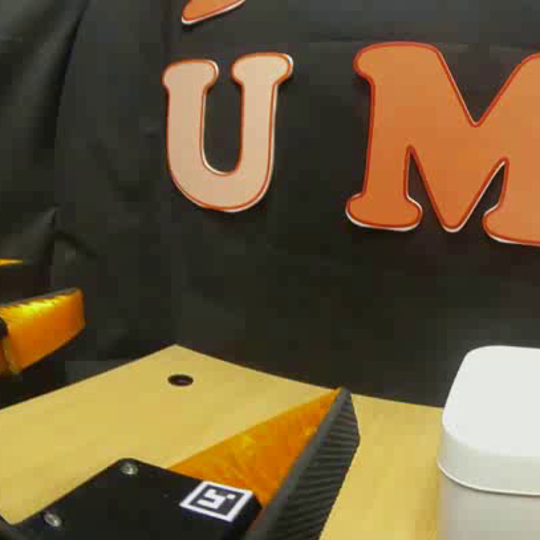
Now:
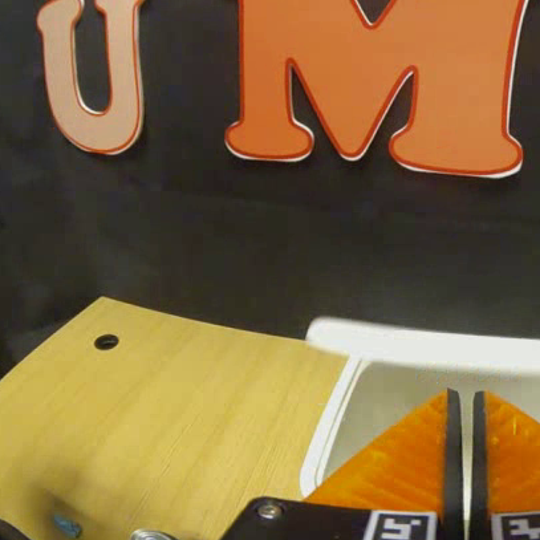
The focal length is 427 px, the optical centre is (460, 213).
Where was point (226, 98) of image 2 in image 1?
[347, 172]
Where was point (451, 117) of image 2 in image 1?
[532, 199]
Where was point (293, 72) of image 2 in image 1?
[412, 157]
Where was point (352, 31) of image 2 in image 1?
[460, 128]
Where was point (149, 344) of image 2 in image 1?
[224, 388]
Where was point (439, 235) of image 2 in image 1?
[517, 295]
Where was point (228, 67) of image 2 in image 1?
[354, 147]
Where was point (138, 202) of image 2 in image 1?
[245, 255]
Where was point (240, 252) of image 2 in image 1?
[338, 307]
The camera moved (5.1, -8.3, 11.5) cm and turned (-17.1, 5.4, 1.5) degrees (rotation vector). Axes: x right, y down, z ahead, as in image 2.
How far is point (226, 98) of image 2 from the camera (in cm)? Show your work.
In image 1: (347, 172)
Lens distortion: too large to triangulate
Depth ~ 42.7 cm
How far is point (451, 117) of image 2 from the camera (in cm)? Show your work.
In image 1: (532, 199)
Lens distortion: too large to triangulate
Depth ~ 43.8 cm
